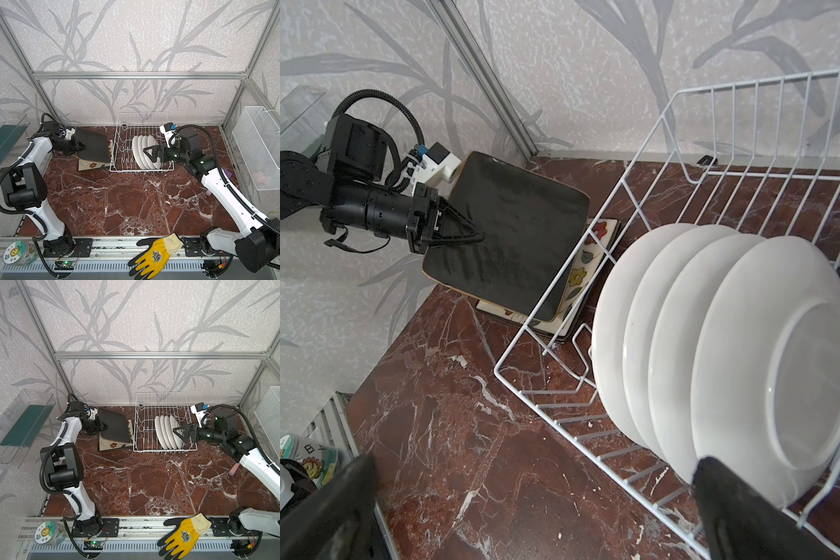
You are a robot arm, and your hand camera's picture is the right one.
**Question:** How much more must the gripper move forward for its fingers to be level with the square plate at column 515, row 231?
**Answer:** 15.6 inches

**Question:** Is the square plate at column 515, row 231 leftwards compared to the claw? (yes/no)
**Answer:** yes

